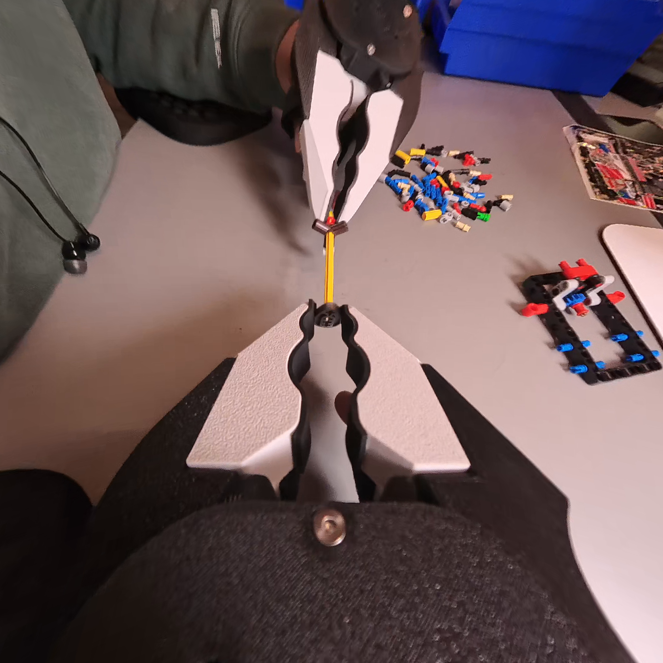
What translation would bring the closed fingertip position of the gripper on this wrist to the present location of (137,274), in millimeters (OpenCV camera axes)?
(-141, -27, 49)

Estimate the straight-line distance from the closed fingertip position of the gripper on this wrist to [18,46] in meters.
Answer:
0.254

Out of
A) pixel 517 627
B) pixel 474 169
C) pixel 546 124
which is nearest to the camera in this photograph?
pixel 517 627

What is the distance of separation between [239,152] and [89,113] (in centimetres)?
11.9

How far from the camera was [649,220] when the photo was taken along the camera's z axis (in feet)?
0.949

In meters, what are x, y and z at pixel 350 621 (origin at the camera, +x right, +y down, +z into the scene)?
(0.003, 0.041, 0.040)

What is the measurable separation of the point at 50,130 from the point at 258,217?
0.142m

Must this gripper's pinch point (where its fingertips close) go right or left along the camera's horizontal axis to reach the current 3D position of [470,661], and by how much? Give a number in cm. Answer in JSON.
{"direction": "right", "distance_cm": 1.8}

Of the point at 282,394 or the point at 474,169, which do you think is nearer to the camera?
the point at 282,394

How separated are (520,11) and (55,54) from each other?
53.1 cm

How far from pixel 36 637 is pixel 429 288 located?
259 millimetres

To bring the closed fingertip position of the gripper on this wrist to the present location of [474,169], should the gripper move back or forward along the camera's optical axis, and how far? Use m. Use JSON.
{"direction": "forward", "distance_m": 0.158}

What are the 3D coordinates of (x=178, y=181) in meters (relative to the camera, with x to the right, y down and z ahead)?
(-0.142, -0.139, 0.258)

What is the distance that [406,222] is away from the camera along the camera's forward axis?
25.6 centimetres

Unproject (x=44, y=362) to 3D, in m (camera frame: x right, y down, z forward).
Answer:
(-0.169, 0.018, 0.164)

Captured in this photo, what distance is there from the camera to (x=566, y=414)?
0.175 meters

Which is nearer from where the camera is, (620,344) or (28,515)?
(28,515)

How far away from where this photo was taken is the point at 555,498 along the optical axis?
0.150m

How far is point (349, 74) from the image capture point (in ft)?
0.621

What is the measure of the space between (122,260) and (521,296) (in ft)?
1.008

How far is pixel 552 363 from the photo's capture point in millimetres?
193

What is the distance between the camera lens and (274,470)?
0.069 meters

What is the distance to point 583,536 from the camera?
143mm

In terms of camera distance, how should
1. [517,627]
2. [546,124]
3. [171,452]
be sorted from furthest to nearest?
[546,124] → [171,452] → [517,627]

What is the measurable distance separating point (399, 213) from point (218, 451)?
0.256m

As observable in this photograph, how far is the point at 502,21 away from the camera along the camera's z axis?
0.381 meters

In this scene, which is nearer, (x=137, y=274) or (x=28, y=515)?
(x=28, y=515)
